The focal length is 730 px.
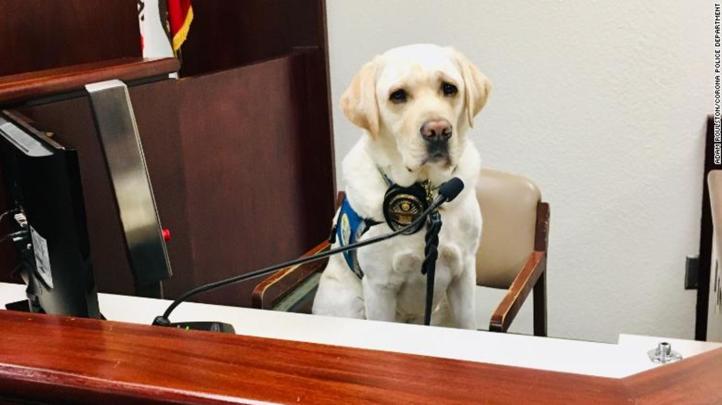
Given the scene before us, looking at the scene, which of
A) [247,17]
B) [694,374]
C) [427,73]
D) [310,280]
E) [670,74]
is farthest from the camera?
[247,17]

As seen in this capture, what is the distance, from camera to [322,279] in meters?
1.72

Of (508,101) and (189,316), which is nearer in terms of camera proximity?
(189,316)

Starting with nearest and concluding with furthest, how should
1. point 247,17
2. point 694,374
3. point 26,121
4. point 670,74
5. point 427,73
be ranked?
1. point 694,374
2. point 26,121
3. point 427,73
4. point 670,74
5. point 247,17

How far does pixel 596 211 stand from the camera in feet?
7.88

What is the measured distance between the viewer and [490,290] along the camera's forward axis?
256cm

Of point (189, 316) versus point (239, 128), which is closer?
point (189, 316)

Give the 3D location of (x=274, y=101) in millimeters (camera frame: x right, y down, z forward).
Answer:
(-288, -334, 2418)

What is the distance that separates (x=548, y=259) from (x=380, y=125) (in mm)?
1183

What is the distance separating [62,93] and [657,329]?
201 centimetres

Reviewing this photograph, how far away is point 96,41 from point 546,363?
1452 mm

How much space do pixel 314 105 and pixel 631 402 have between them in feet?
7.27

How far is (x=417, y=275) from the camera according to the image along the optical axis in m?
1.53

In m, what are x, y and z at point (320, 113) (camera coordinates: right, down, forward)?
(-0.14, -0.31, 2.58)

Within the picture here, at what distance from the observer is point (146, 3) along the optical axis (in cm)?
262

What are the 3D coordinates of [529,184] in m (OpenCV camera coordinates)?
(0.41, -0.04, 1.79)

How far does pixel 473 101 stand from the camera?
61.1 inches

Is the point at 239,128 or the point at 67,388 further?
the point at 239,128

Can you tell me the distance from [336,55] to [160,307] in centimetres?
173

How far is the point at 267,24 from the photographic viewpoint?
262cm

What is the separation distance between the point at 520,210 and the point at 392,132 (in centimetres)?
44

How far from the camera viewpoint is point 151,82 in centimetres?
153

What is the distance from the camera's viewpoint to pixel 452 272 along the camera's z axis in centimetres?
154
